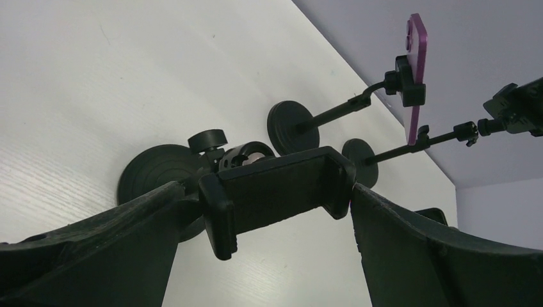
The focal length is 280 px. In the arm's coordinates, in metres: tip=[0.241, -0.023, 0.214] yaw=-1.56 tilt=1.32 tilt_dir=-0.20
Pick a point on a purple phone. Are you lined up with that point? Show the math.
Purple phone: pixel (417, 35)
Spot straight below the gripper: (266, 187)
Offset right in the picture: about 0.152 m
Offset up in the picture: about 0.168 m
Picture right, in the arm's axes = (cos(yaw), sin(yaw)) = (cos(-1.56), sin(-1.56)) = (0.011, -1.000)
Picture up, in the arm's axes = (-sin(yaw), cos(yaw)) = (1.000, 0.011)
Move = offset right * picture right + offset up * picture up = 0.152 * (0.011, -1.000) + 0.168 * (1.000, 0.011) = (0.170, -0.150) m
Goal = tip + move = (0.241, -0.023) + (0.170, -0.150) = (0.411, -0.173) m
Distance to move = sqrt(0.170^2 + (-0.150)^2) = 0.227 m
Lined up (within 0.02 m)? 0.227 >= 0.02, so no
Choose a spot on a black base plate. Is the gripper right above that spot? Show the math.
Black base plate: pixel (289, 113)
Spot straight below the gripper: (266, 187)
Offset right in the picture: about 0.190 m
Offset up in the picture: about 0.197 m
Picture right, in the arm's axes = (cos(yaw), sin(yaw)) = (cos(-1.56), sin(-1.56)) = (0.011, -1.000)
Picture up, in the arm's axes = (-sin(yaw), cos(yaw)) = (1.000, 0.011)
Move = offset right * picture right + offset up * picture up = 0.190 * (0.011, -1.000) + 0.197 * (1.000, 0.011) = (0.199, -0.188) m
Goal = tip + move = (0.241, -0.023) + (0.199, -0.188) = (0.440, -0.211) m
Distance to move = sqrt(0.199^2 + (-0.188)^2) = 0.274 m
Lined up (within 0.02 m)? 0.274 >= 0.02, so no
